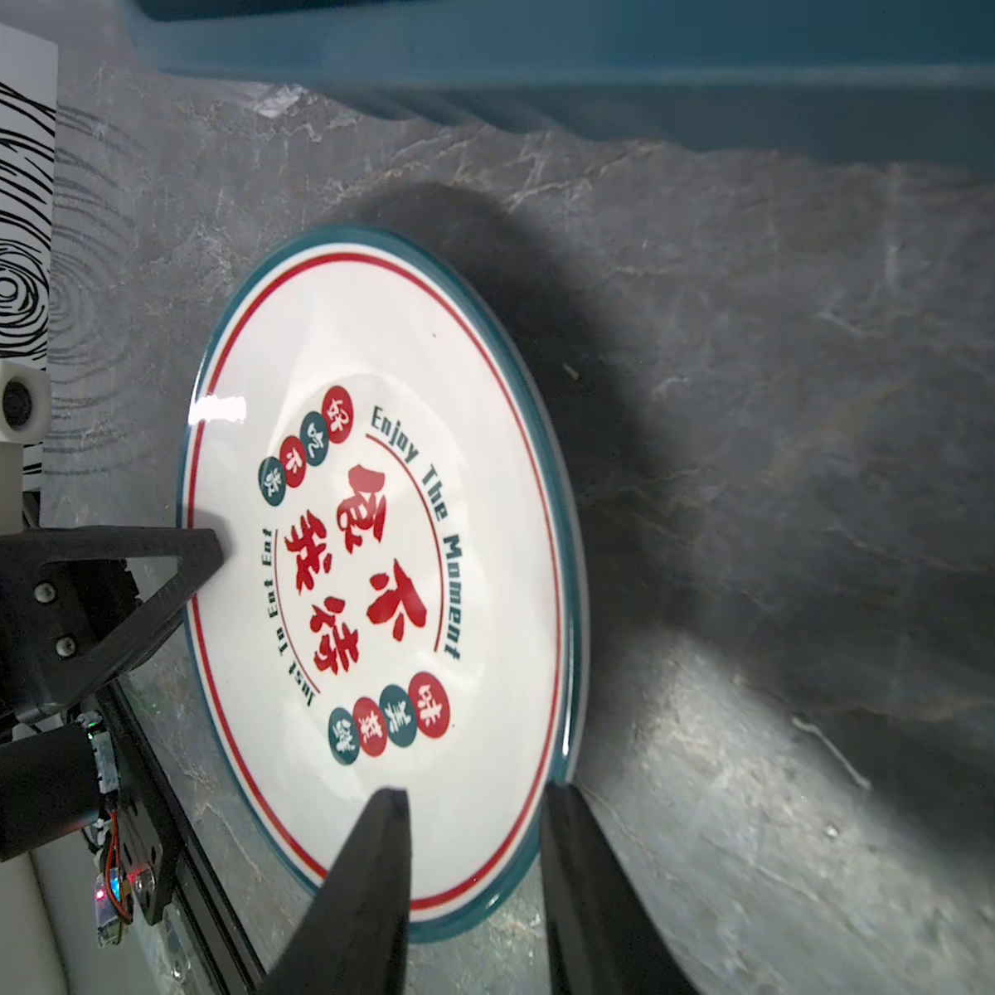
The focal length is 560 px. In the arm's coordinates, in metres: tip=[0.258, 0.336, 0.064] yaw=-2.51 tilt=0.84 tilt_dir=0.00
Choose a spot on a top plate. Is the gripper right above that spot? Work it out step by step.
Top plate: pixel (386, 627)
Going straight down, the gripper lands at: (564, 744)
Offset right in the image ≈ -0.075 m
Offset up in the image ≈ 0.009 m
Image right, in the arm's axes = (cos(yaw), sin(yaw)) = (cos(-2.51), sin(-2.51)) = (-0.807, -0.590)
Image up, in the arm's axes = (-sin(yaw), cos(yaw)) = (0.590, -0.807)
Move = offset right × image right + offset up × image up = -0.075 × (-0.807, -0.590) + 0.009 × (0.590, -0.807) = (0.066, 0.037) m
New position = tip + move = (0.258, 0.336) + (0.066, 0.037) = (0.324, 0.373) m
Distance to move = √(0.066² + 0.037²) = 0.076 m
Lined up (within 0.02 m)? 0.076 ≥ 0.02, so no
